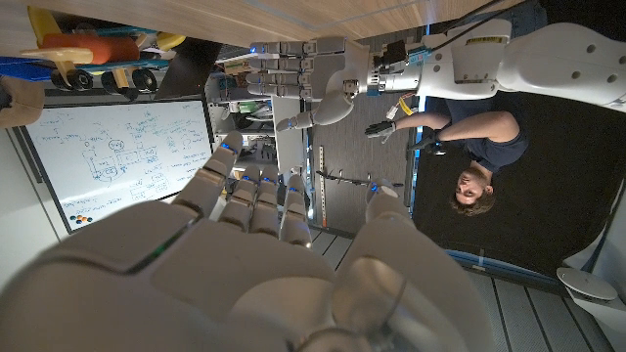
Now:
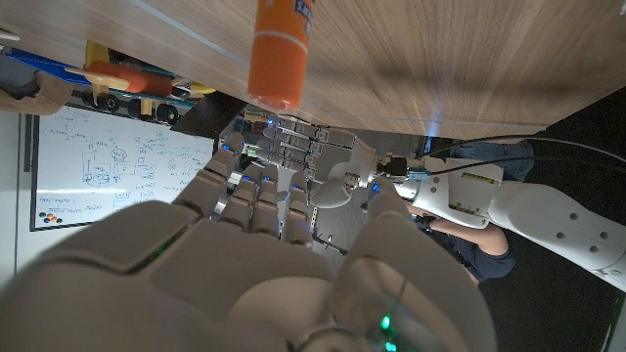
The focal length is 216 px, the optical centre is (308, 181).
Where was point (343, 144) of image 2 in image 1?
[334, 49]
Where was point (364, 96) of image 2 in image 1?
out of view
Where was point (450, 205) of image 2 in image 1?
[456, 81]
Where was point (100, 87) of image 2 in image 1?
[64, 64]
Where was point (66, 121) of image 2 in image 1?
[52, 125]
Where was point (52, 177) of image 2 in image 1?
[65, 182]
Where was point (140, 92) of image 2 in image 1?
[107, 61]
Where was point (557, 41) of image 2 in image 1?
out of view
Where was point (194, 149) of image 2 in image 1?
[186, 120]
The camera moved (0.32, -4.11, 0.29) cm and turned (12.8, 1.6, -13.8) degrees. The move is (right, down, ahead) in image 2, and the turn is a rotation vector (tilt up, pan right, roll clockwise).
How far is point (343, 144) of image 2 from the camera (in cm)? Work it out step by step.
Match in image 1: (334, 49)
Lens distortion: small, but non-square pixels can throw off triangulation
Depth by eye ≈ 36.8 cm
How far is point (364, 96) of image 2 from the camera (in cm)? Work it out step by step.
Match in image 1: out of view, so can't triangulate
Depth by eye ≈ 42.7 cm
